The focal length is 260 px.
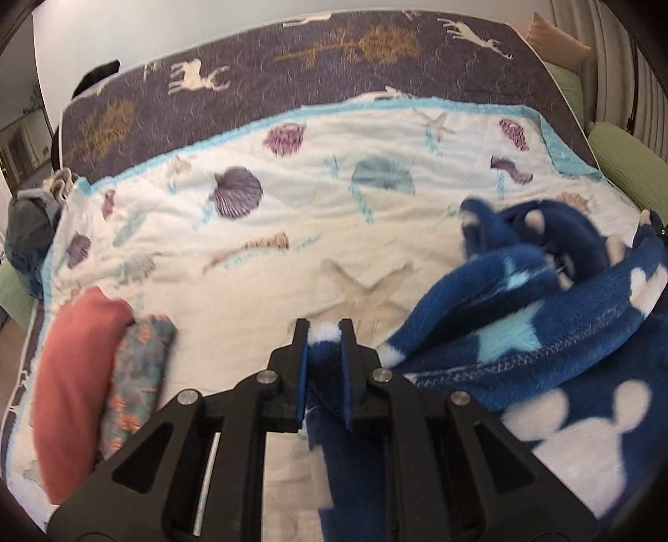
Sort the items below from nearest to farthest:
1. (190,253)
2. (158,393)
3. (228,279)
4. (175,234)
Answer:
(158,393)
(228,279)
(190,253)
(175,234)

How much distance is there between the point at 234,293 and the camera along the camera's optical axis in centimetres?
23.2

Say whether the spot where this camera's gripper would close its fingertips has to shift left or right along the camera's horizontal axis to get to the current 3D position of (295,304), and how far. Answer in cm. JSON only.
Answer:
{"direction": "left", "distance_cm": 2.3}

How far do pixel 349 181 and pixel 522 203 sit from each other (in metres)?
0.267

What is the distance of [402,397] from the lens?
0.213 ft

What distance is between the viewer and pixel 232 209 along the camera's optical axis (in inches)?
16.60

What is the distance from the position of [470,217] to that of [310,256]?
153 millimetres

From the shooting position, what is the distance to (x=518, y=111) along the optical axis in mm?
467

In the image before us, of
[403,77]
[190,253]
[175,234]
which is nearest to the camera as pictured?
[190,253]

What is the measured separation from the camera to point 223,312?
21.5 centimetres

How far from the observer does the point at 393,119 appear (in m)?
0.448

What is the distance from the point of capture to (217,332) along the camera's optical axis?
20.0 cm

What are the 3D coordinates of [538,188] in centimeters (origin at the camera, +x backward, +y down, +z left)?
(-35.7, -14.9, -41.8)

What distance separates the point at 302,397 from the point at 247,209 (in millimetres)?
390

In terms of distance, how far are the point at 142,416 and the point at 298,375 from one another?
0.591ft

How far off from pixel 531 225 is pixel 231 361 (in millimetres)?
288

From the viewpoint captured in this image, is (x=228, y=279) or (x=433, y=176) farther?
(x=433, y=176)

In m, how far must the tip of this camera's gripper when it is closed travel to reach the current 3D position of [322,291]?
0.079

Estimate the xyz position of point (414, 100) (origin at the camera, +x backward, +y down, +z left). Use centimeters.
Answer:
(-47.7, -37.7, -20.6)

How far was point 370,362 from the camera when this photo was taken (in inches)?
3.40

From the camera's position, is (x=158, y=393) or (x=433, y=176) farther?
(x=433, y=176)

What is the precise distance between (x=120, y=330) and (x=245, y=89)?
651 mm

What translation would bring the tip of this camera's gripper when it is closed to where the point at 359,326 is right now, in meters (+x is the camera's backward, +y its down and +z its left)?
(-0.045, 0.008, -0.025)

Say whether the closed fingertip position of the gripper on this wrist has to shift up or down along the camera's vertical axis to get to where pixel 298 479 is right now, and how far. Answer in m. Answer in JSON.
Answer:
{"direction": "down", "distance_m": 0.085}

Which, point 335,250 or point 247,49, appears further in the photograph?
point 247,49

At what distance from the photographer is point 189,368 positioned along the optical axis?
0.590ft

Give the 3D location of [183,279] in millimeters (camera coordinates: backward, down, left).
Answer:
(-281, 18, 171)
